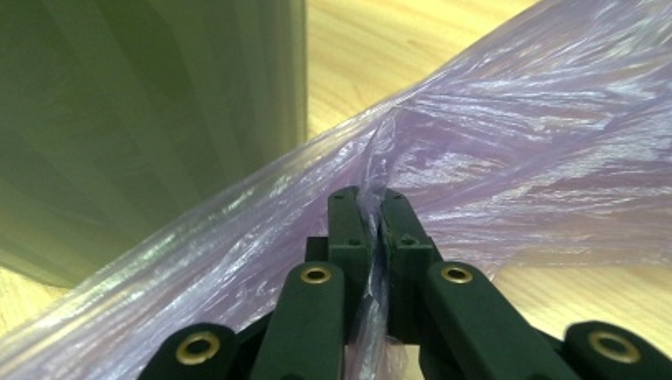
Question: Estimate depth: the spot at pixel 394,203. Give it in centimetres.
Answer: About 10 cm.

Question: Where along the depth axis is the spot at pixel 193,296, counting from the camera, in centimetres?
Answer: About 12 cm.

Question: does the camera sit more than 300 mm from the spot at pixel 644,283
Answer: No.

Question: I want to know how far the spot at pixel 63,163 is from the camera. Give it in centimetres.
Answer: About 9 cm.

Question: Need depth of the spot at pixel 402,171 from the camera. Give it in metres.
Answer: About 0.13 m.

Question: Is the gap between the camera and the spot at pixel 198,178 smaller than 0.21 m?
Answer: Yes.

